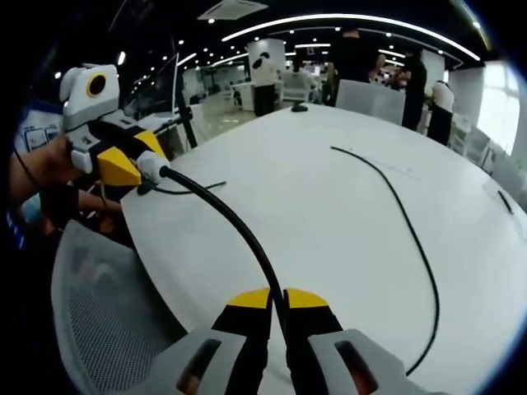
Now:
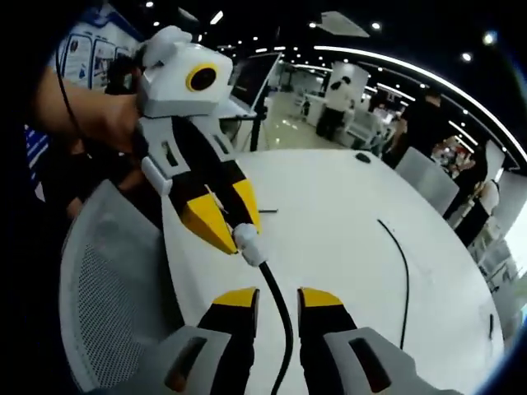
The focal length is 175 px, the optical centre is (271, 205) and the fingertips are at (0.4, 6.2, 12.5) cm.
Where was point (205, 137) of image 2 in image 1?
[113, 123]
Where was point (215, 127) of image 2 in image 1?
[120, 115]
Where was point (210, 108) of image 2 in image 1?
[113, 104]
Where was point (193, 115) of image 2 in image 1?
[103, 115]
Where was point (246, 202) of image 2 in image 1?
[146, 141]
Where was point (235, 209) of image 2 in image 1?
[136, 149]
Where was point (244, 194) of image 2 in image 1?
[145, 138]
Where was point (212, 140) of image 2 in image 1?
[118, 122]
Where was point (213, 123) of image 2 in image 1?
[118, 113]
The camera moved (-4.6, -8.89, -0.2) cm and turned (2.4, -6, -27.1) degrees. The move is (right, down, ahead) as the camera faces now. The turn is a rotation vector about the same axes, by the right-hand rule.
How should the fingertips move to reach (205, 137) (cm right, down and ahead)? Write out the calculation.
In image 1: (113, 123)
Lens distortion: too large to triangulate
Depth ≈ 13.4 cm
Right of the camera ≈ -5.6 cm
Down from the camera ≈ -5.8 cm
From the fingertips = (right, down, depth) − fingertips = (-5.6, -5.8, 13.4) − (0.4, 6.2, 12.5) = (-6.0, -12.0, 0.9) cm
Would closing now pinch that exact spot? no
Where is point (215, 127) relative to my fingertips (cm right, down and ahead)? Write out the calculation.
In image 1: (120, 115)
Lens distortion: too large to triangulate
Depth ≈ 14.7 cm
Right of the camera ≈ -5.3 cm
Down from the camera ≈ -7.3 cm
From the fingertips = (right, down, depth) − fingertips = (-5.3, -7.3, 14.7) − (0.4, 6.2, 12.5) = (-5.7, -13.5, 2.2) cm
Would closing now pinch that exact spot? no
